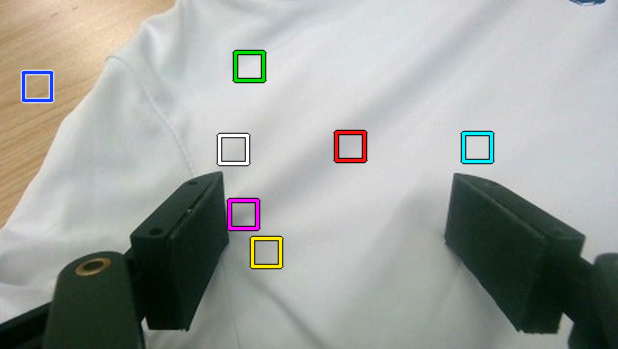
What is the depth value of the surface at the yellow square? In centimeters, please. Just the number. 10.2
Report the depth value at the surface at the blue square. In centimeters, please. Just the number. 13.9
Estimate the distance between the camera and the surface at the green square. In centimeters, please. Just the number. 14.4
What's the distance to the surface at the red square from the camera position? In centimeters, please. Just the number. 12.2
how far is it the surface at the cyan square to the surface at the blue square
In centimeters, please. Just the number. 18.9
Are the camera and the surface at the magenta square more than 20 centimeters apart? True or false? False
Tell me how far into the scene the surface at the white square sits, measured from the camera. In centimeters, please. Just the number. 12.2
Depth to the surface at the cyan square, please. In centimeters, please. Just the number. 12.2
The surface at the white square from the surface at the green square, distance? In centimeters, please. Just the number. 4.6
